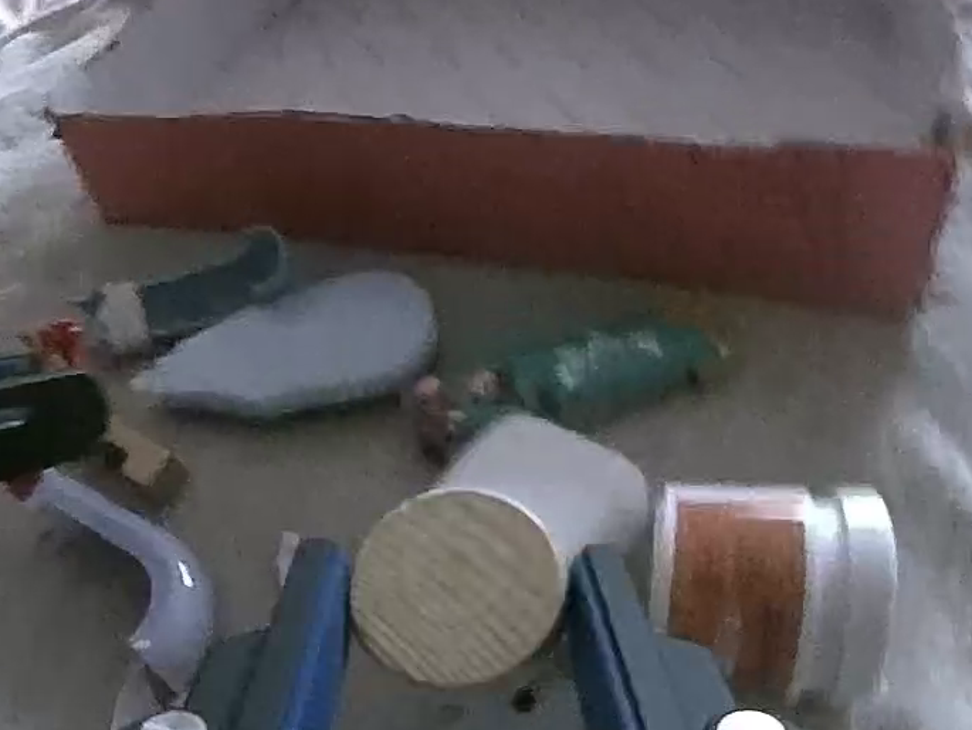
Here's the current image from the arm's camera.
In this image, is the round wooden disc narrower than 0.01 m? Yes or no?
No
